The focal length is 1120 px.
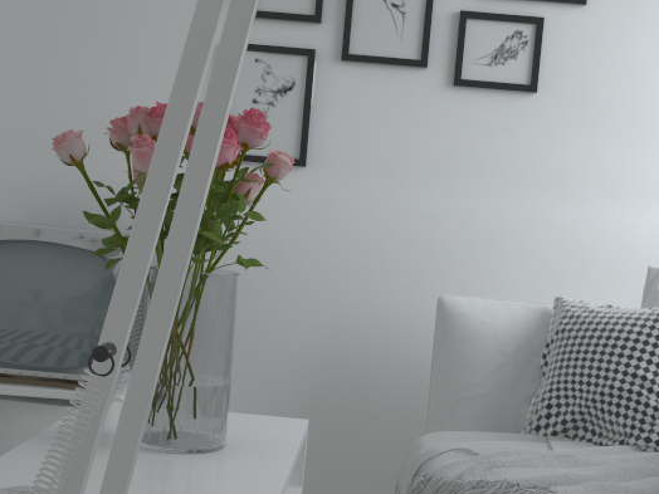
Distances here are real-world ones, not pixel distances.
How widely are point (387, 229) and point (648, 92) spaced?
2.52 ft

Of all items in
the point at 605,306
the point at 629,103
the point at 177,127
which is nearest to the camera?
the point at 177,127

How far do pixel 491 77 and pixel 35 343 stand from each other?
1.33 metres

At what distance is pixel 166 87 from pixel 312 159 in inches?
16.9

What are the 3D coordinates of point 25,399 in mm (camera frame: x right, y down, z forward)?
(-723, 363, 2667)

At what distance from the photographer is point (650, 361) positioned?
2347 millimetres

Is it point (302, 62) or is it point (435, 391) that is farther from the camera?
point (302, 62)

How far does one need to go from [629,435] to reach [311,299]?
38.3 inches

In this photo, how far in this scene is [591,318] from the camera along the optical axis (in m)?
2.50

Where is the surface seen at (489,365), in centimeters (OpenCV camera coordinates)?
(38, 28, 263)

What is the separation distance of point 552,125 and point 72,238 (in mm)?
1259

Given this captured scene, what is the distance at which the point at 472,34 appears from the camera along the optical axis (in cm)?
292

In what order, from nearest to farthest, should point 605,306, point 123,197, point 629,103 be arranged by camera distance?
point 123,197, point 605,306, point 629,103

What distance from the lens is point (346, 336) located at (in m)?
2.96

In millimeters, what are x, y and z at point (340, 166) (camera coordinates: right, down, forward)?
(29, -212, 2953)

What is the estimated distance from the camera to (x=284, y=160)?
6.58 feet

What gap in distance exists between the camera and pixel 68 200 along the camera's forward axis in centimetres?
299

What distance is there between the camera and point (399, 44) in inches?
115

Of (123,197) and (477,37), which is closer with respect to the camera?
(123,197)

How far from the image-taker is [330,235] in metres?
2.96

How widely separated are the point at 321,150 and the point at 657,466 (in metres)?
1.26

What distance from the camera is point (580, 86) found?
292 centimetres
